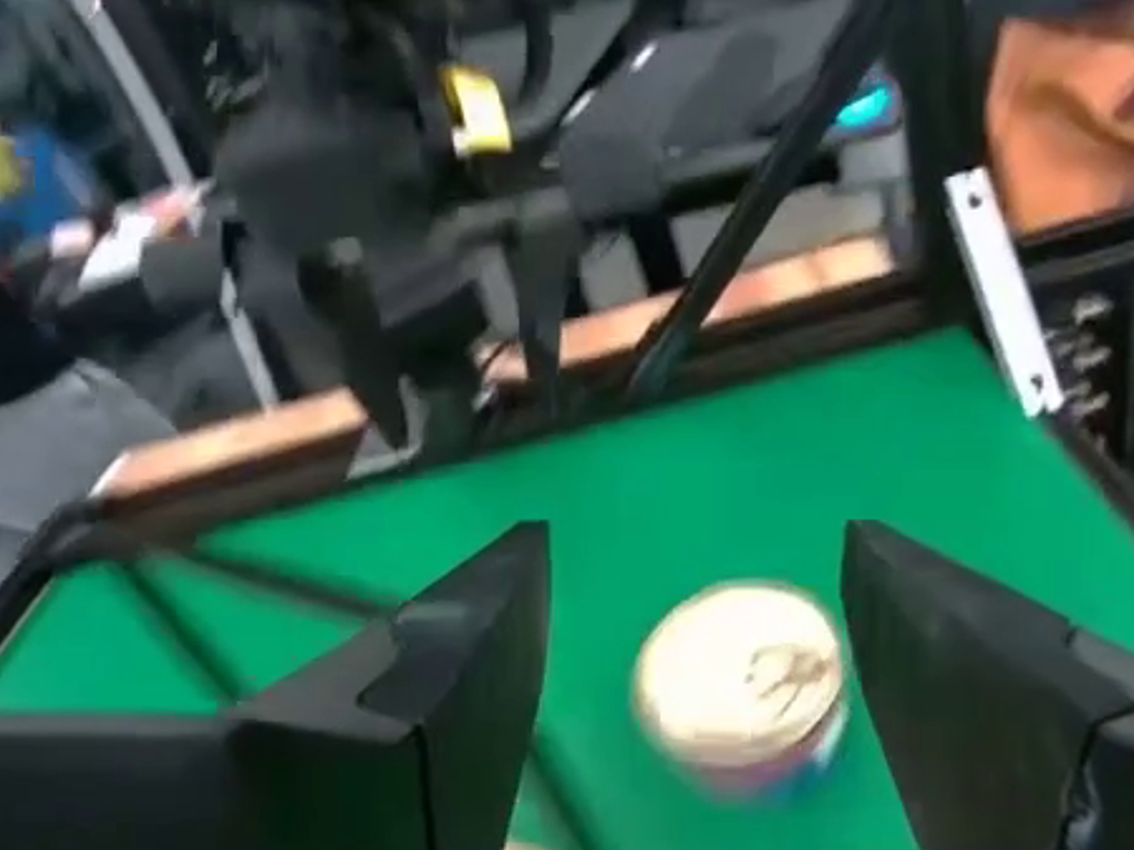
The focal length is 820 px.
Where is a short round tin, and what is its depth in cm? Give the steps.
Location: (739, 664)
Edges: (739, 583), (739, 795)
Apparent size = 795 − 583 = 212 px
True size ≈ 8.4 cm
Distance = focal length × true size ÷ apparent size = 820 × 8.4 ÷ 212 = 32.5 cm
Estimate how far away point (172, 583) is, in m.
0.58
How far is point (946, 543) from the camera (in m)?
0.41
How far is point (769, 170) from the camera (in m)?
0.49
